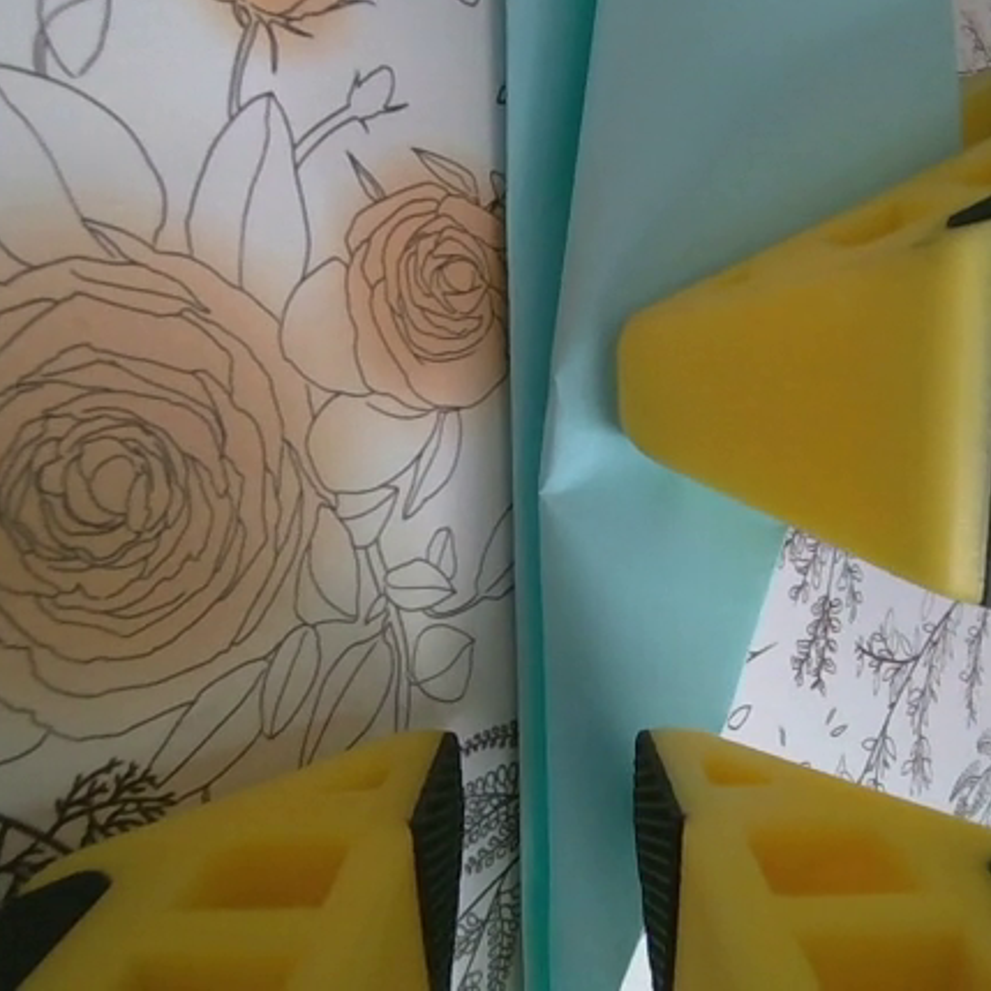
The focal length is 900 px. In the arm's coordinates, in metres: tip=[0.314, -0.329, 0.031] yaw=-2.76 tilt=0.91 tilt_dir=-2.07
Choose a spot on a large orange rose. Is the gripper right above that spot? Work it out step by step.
Large orange rose: at (86, 507)
Spot straight below the gripper: (458, 742)
Error right in the image ~ -0.041 m
Error up in the image ~ 0.027 m
Image right, in the arm's axes = (cos(yaw), sin(yaw)) = (cos(-2.76), sin(-2.76)) = (-0.928, -0.372)
Image up, in the arm's axes = (-sin(yaw), cos(yaw)) = (0.372, -0.928)
Move = error right * image right + error up * image up = -0.041 * (-0.928, -0.372) + 0.027 * (0.372, -0.928) = (0.048, -0.010) m
Target = tip + move = (0.314, -0.329) + (0.048, -0.010) = (0.362, -0.339) m
Distance to move = sqrt(0.048**2 + (-0.010)**2) = 0.049 m
Lined up (within 0.02 m)? 0.049 >= 0.02, so no
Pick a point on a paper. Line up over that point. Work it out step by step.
Paper: at (146, 391)
Spot straight below the gripper: (458, 742)
Error right in the image ~ -0.036 m
Error up in the image ~ 0.038 m
Image right, in the arm's axes = (cos(yaw), sin(yaw)) = (cos(-2.76), sin(-2.76)) = (-0.928, -0.372)
Image up, in the arm's axes = (-sin(yaw), cos(yaw)) = (0.372, -0.928)
Move = error right * image right + error up * image up = -0.036 * (-0.928, -0.372) + 0.038 * (0.372, -0.928) = (0.048, -0.022) m
Target = tip + move = (0.314, -0.329) + (0.048, -0.022) = (0.362, -0.351) m
Distance to move = sqrt(0.048**2 + (-0.022)**2) = 0.053 m
Lined up before moving (within 0.02 m)? 0.053 >= 0.02, so no
